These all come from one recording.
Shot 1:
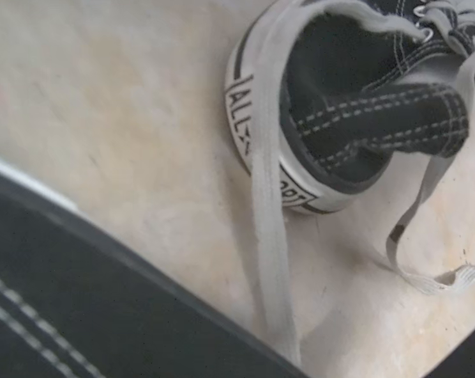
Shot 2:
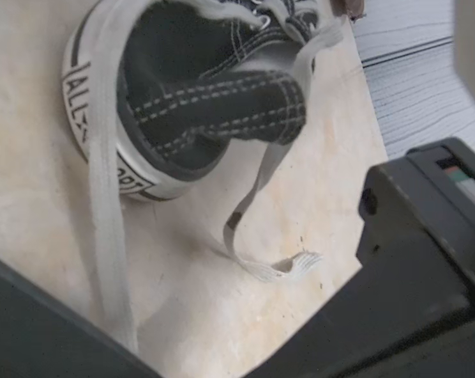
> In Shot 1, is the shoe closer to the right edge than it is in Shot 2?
Yes
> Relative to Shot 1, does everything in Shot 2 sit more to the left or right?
Left
